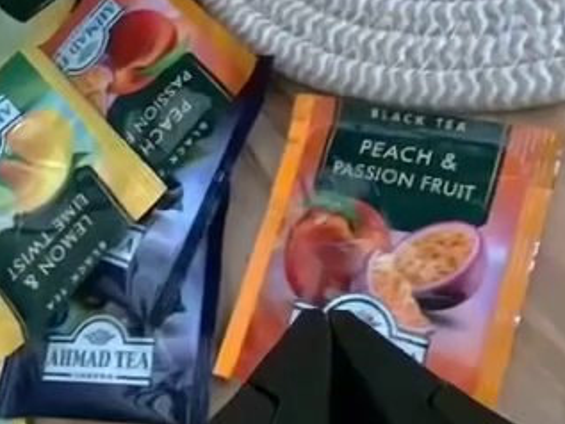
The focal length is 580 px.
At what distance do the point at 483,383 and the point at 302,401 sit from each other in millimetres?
68

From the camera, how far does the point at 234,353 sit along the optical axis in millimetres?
137

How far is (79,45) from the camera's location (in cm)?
17.9

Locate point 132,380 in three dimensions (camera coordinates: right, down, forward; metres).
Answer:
(-0.037, 0.042, 0.141)

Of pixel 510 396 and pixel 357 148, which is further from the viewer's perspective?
pixel 357 148

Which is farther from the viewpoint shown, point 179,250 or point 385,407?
point 179,250

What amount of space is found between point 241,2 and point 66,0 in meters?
0.06

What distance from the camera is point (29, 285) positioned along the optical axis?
157mm

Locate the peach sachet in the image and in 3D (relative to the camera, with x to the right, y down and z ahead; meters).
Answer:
[403, 241], at (0.028, 0.007, 0.135)

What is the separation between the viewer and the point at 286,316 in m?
0.14

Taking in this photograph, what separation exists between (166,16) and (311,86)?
4.9 centimetres

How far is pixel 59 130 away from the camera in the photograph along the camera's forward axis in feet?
0.56

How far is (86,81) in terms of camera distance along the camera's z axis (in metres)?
0.17

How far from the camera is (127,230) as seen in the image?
5.98 inches

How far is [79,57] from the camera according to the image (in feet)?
0.58

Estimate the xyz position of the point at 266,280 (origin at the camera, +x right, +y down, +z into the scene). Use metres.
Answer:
(-0.004, 0.017, 0.141)

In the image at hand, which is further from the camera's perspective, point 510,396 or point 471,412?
point 510,396

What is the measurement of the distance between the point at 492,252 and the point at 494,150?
24mm
